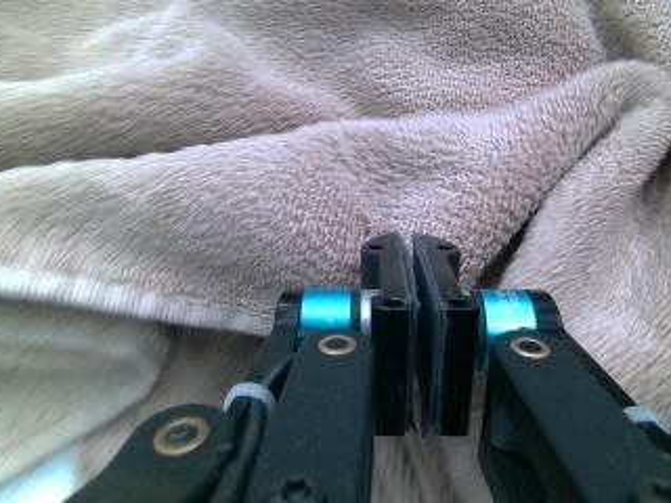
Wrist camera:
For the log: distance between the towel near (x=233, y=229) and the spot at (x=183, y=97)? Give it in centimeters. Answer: Roughly 8.0 cm.
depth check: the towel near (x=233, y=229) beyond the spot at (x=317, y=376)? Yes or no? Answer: Yes.
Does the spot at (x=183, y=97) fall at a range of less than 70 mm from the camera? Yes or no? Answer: No.
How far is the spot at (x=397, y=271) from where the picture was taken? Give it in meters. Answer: Roughly 0.090 m.
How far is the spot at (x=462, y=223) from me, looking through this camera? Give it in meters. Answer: Roughly 0.124 m.
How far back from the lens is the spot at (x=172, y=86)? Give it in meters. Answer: Roughly 0.165 m.
